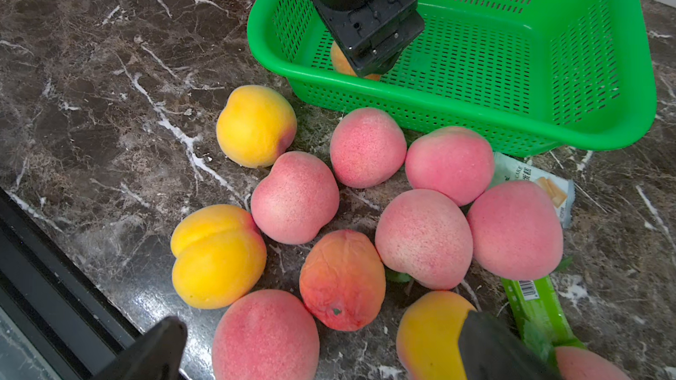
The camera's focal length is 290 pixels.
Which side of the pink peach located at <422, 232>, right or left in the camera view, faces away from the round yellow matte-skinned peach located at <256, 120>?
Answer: right
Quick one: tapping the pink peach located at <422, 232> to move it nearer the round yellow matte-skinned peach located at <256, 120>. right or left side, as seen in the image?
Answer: right
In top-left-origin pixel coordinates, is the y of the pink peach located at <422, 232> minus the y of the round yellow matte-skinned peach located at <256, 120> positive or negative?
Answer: positive
